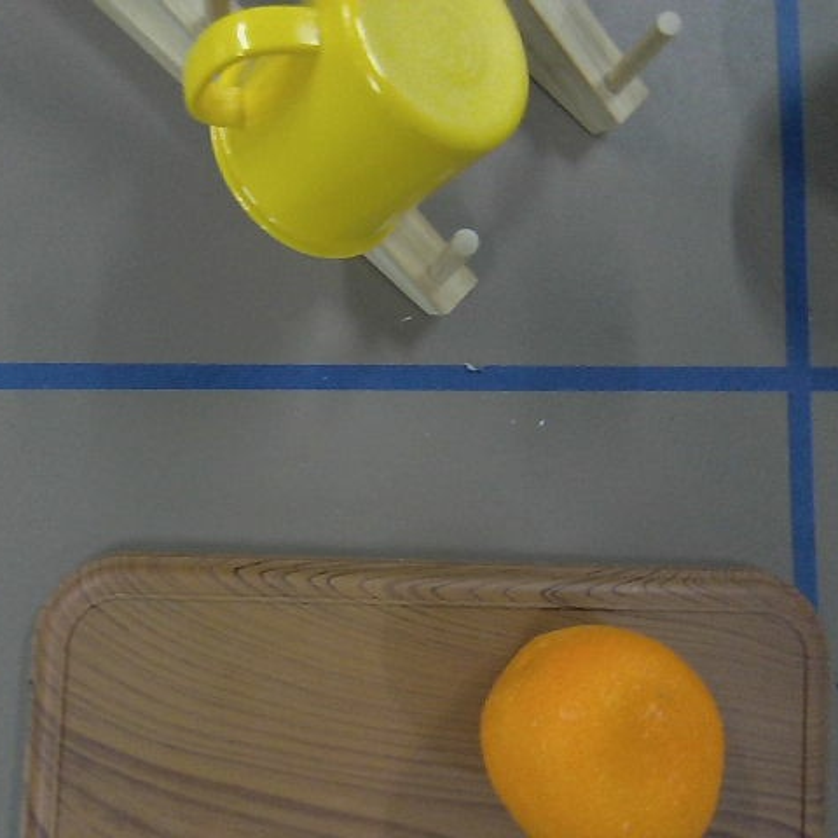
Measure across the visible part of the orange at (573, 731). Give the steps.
Actual size: about 7.5 cm
Endpoints: (480, 731), (721, 731)
Size in pixels = 721 - 480 = 241 px
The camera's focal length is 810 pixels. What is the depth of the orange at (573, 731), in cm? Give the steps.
Distance = focal length * actual size / size in pixels = 810 * 7.5 / 241 = 25.2 cm
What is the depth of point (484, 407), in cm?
31.9
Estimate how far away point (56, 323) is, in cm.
30.9
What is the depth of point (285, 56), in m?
0.221
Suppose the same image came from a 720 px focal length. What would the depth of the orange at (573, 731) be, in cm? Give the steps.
Distance = focal length * actual size / size in pixels = 720 * 7.5 / 241 = 22.4 cm
